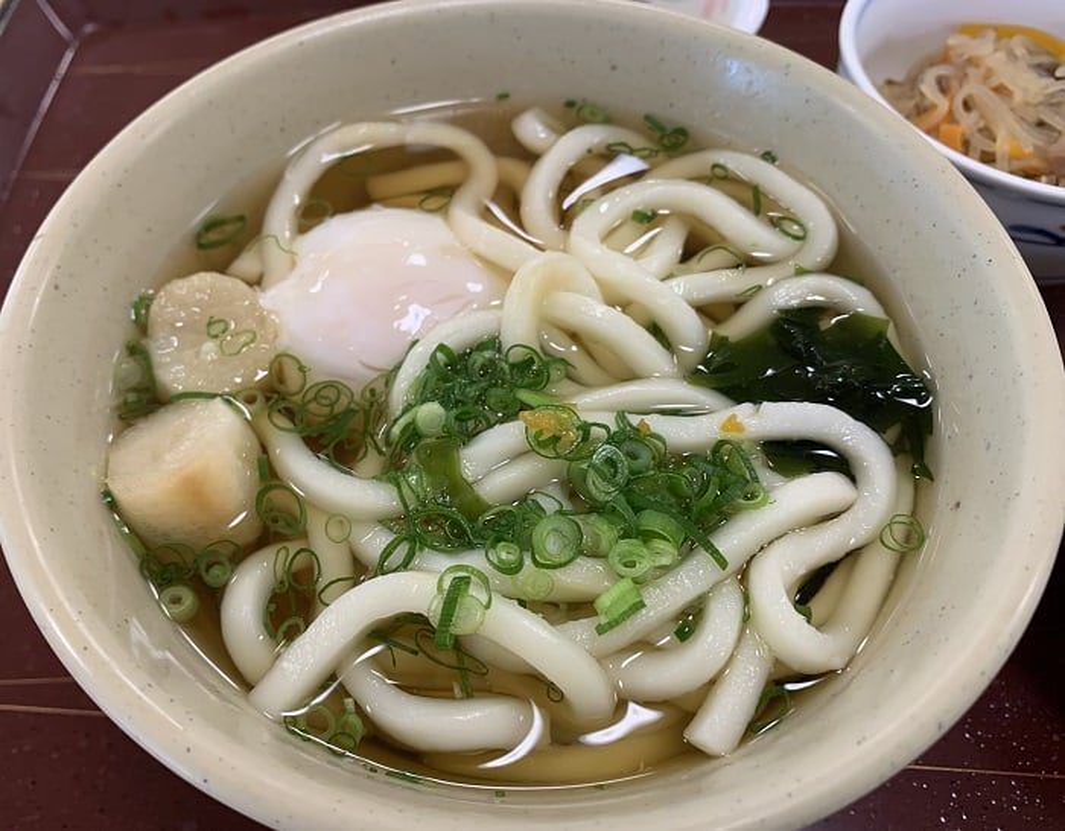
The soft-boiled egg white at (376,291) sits 280 mm from the camera.
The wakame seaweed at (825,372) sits 264 mm from the camera.
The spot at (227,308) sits 274 mm from the camera.
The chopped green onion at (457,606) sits 227 mm from the camera.
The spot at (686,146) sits 299 mm from the camera.
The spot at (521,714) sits 237 mm from the camera.
